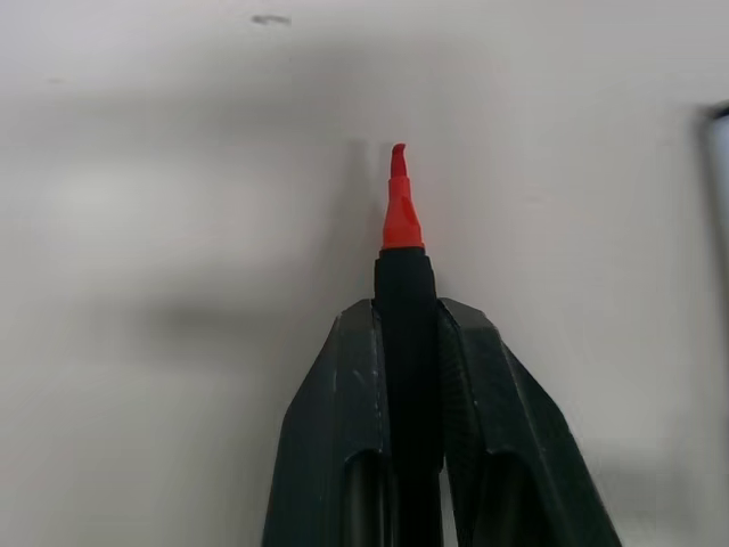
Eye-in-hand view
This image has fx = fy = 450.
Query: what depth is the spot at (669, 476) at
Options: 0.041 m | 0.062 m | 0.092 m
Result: 0.092 m
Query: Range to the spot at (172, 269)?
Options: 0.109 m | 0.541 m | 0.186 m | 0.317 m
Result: 0.109 m
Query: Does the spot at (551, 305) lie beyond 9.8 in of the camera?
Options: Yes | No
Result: No
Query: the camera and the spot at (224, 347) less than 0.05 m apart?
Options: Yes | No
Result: No
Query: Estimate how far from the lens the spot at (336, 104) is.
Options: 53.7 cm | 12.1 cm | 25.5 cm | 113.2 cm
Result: 12.1 cm
